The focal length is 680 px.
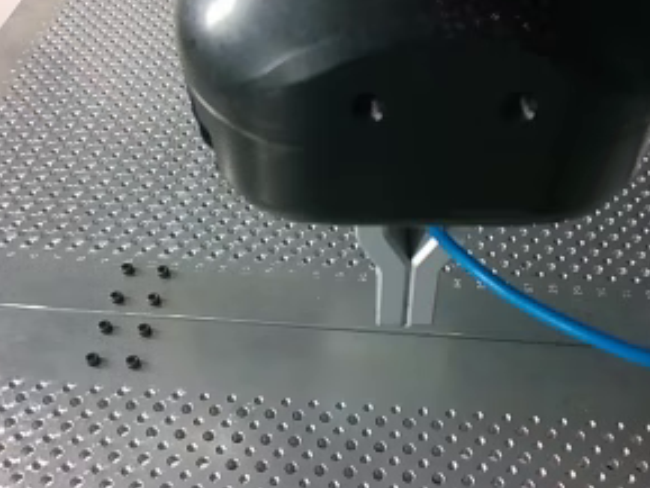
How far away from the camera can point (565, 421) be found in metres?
0.480

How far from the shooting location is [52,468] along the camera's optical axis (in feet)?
1.517

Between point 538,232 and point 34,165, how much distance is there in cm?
47.9

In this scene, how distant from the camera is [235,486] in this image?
450 mm

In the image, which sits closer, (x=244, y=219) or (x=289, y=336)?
(x=289, y=336)

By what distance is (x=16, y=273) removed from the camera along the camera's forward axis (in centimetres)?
58.3

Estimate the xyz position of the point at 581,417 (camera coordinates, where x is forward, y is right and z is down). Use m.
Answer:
(0.481, 0.185, 0.125)

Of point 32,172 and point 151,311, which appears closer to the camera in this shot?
point 151,311

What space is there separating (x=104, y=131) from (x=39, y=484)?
1.235ft

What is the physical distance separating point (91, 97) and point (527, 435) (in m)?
0.561

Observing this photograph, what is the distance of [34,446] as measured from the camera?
18.67 inches

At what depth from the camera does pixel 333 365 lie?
51.5 cm

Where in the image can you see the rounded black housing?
(432,97)

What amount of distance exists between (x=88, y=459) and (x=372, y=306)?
236mm

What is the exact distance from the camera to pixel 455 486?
17.59 inches

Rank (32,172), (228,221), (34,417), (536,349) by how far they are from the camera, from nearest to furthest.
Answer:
(34,417), (536,349), (228,221), (32,172)

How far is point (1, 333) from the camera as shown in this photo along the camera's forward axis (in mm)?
540

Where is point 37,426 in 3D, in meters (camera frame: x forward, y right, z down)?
(0.488, -0.203, 0.129)
